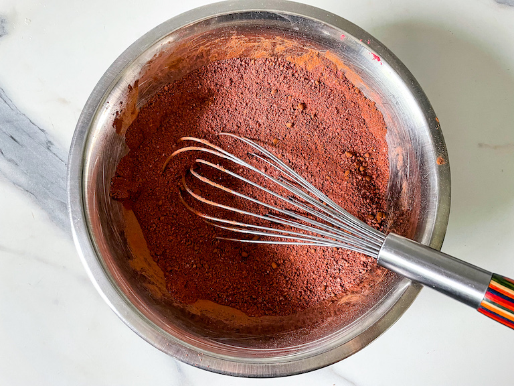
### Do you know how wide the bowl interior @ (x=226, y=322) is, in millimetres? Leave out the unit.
233

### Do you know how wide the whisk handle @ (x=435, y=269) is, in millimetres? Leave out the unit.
20

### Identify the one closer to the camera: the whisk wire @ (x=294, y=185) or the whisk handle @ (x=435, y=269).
whisk handle

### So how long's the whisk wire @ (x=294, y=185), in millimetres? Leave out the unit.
148

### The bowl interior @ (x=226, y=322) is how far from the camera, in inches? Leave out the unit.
13

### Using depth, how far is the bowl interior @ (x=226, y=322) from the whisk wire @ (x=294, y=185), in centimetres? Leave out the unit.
10

